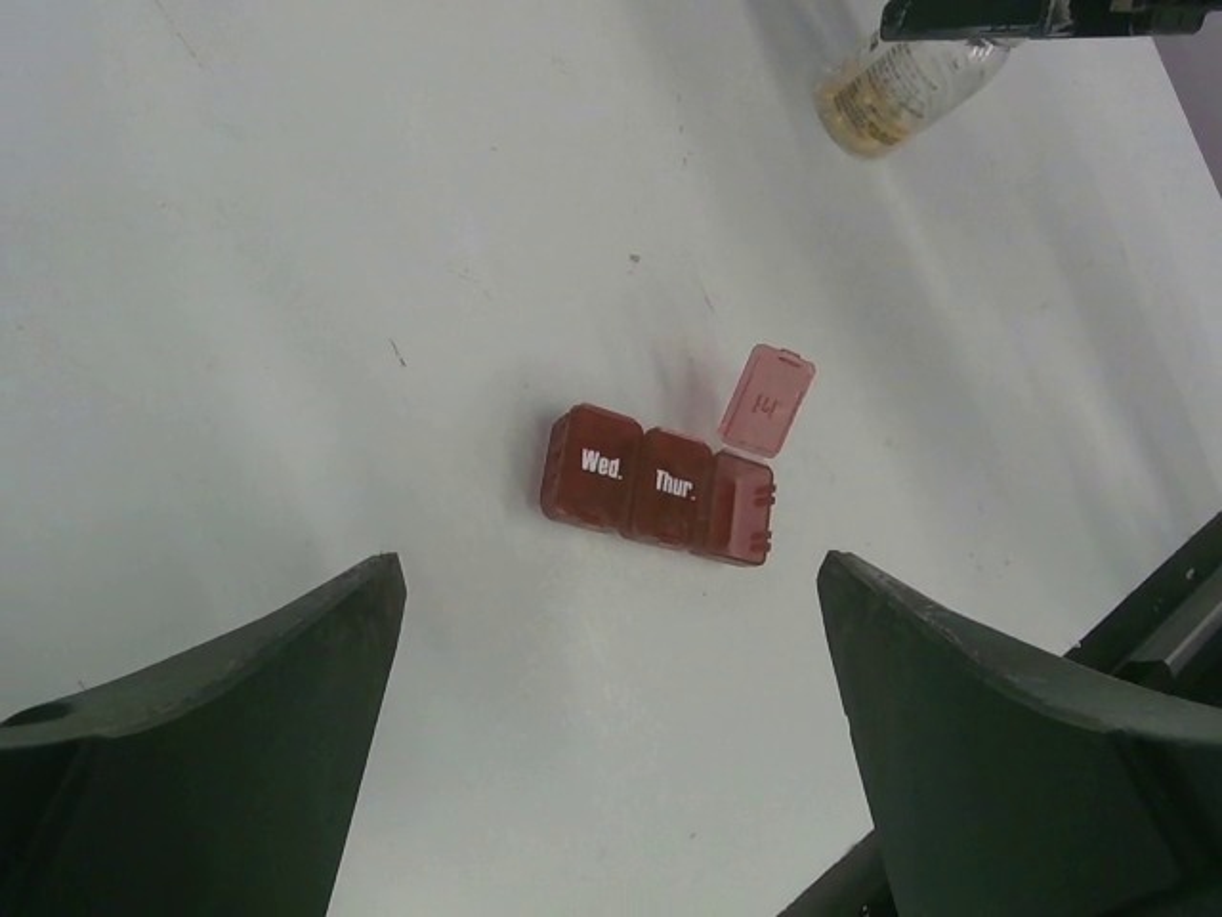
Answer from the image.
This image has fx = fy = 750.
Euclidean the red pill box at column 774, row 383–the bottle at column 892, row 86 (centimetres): 16.9
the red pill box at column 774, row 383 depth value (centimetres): 27.2
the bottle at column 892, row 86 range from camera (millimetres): 335
